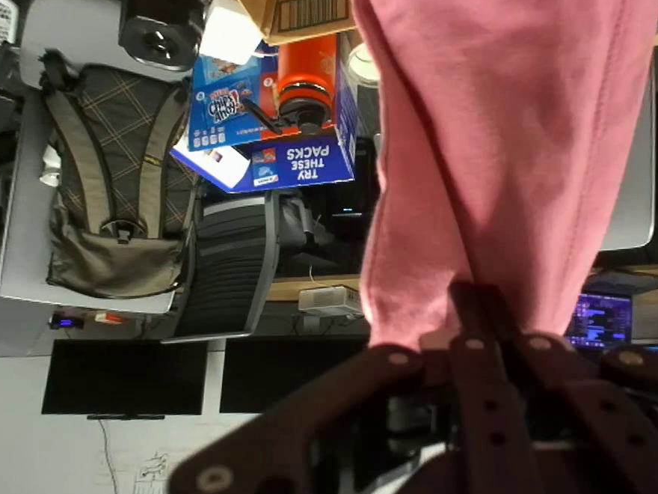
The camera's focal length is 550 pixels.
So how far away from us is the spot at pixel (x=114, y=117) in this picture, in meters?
The spot at pixel (x=114, y=117) sits about 1.409 meters away.
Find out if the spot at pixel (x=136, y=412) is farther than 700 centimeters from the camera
no
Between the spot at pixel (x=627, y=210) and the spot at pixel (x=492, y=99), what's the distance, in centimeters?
About 95.4 centimeters apart.
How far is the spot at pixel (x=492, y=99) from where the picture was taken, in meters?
I'd estimate 0.157 meters.
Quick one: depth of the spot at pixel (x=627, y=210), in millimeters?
I'd estimate 967 millimeters.
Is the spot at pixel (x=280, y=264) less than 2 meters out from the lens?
no
